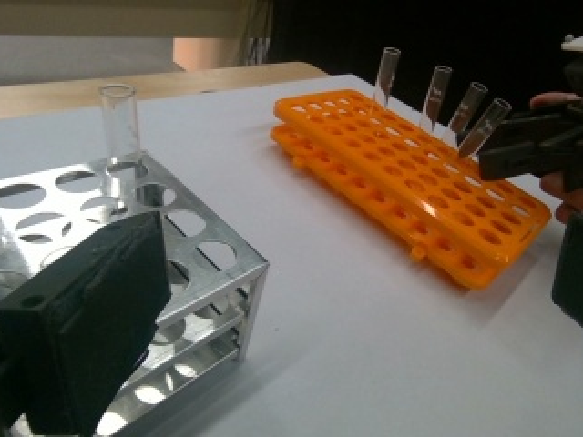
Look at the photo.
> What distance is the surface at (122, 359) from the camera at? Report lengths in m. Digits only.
0.074
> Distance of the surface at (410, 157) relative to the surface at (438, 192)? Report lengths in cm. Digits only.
5.2
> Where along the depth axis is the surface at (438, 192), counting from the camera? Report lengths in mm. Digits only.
307
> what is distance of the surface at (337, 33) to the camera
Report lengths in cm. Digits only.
139.5
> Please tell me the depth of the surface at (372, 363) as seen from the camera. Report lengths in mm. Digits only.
231
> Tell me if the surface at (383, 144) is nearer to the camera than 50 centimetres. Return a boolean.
true
